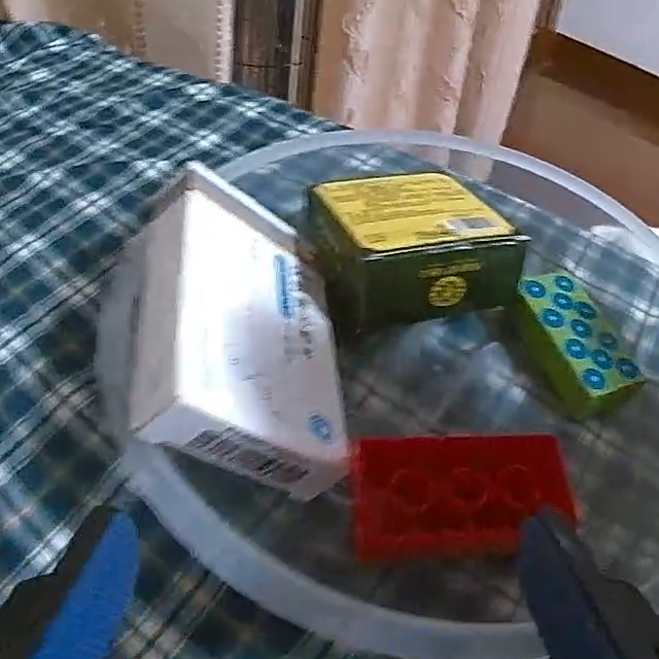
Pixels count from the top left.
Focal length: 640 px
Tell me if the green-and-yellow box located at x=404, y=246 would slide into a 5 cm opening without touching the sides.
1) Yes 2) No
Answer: 2) No
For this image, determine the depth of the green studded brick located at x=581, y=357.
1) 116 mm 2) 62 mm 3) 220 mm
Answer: 3) 220 mm
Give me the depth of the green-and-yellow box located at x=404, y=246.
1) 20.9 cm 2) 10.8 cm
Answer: 1) 20.9 cm
